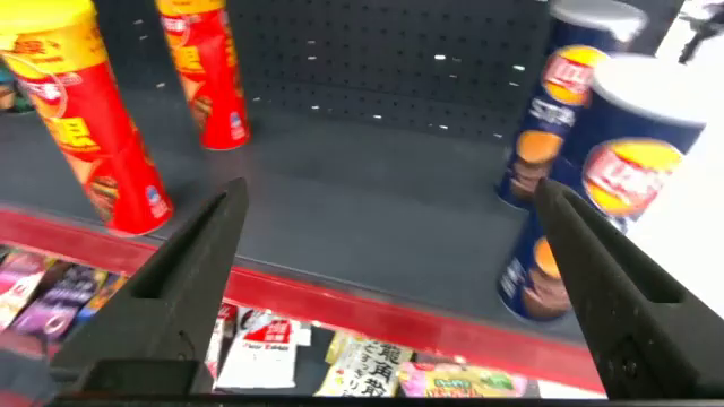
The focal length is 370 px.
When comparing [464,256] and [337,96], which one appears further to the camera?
[337,96]

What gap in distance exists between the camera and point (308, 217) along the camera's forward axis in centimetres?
40.6

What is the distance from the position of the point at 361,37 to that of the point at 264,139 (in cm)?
19.0

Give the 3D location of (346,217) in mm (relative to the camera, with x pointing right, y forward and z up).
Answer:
(-18, 407, -14)

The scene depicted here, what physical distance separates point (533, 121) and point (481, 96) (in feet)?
0.520

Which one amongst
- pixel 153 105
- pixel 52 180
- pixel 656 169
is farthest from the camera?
pixel 153 105

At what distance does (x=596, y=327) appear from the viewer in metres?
0.093

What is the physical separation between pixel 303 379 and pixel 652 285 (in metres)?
0.691

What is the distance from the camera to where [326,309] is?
1.112 ft

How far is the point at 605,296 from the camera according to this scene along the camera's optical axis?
0.089m

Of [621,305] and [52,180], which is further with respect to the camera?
[52,180]

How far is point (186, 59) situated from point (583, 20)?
1.281 feet

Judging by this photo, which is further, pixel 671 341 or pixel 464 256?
pixel 464 256

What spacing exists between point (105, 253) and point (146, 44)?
37.9 cm

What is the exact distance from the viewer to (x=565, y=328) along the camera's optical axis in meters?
0.310

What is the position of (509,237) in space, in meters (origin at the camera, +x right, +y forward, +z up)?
(0.153, 0.389, -0.034)

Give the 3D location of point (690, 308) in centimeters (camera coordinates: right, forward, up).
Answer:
(6.7, 7.7, -2.1)

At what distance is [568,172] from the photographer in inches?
8.82

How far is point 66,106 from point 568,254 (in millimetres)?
329

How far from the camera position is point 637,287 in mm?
84

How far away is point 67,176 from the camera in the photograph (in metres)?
0.450

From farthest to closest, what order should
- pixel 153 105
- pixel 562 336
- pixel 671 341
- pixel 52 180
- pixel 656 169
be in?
1. pixel 153 105
2. pixel 52 180
3. pixel 562 336
4. pixel 656 169
5. pixel 671 341

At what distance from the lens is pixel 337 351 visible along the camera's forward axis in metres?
0.704
